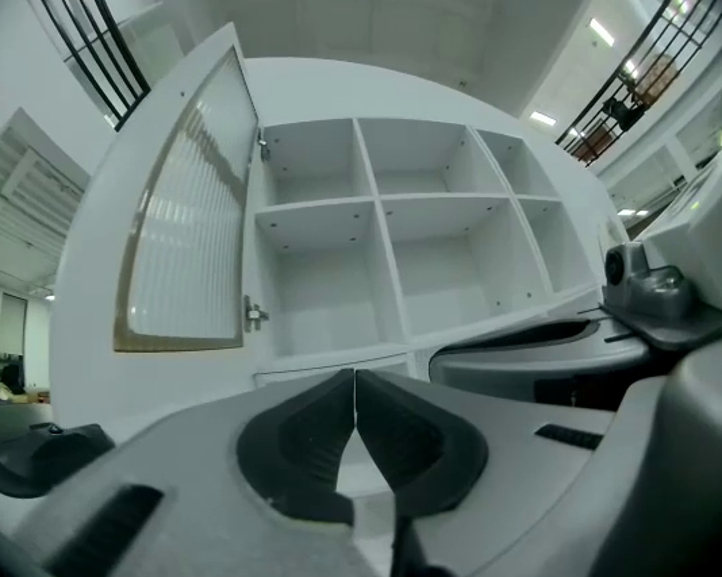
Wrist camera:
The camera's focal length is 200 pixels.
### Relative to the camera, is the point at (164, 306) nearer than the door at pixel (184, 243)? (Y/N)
Y

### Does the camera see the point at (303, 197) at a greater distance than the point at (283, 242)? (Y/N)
Y

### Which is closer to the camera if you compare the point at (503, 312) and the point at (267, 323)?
the point at (267, 323)

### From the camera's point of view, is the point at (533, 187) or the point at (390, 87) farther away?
the point at (390, 87)

